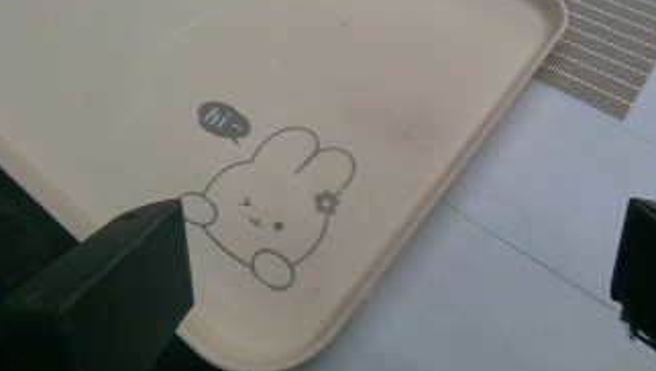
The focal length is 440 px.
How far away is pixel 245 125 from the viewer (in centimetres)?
22.9

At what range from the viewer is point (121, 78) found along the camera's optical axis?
0.827 ft

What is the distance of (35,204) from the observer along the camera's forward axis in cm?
21.5

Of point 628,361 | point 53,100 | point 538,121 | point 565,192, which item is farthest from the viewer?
point 53,100

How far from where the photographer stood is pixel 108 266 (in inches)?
2.69

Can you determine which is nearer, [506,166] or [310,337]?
[310,337]

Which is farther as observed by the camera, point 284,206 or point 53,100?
point 53,100

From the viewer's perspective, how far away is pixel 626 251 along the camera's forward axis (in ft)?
0.277

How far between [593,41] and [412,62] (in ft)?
0.355

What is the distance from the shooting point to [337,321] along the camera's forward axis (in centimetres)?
16.7

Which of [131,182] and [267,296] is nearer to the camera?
[267,296]

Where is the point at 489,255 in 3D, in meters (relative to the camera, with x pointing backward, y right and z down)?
(-0.186, 0.070, 0.030)

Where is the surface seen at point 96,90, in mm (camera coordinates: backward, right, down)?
(-248, -124, -51)

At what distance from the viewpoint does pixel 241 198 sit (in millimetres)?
207

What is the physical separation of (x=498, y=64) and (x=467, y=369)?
161mm

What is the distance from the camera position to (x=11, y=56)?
26.7cm

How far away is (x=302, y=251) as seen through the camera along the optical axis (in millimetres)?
191

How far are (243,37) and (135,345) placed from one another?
22.0cm

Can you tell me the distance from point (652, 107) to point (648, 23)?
0.220ft

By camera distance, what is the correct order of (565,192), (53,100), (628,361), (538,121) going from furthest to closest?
1. (53,100)
2. (538,121)
3. (565,192)
4. (628,361)

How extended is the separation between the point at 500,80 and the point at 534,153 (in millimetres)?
48

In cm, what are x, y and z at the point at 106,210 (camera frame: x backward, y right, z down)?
(-20.9, -10.0, 1.2)

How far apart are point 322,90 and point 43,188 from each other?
0.142 meters
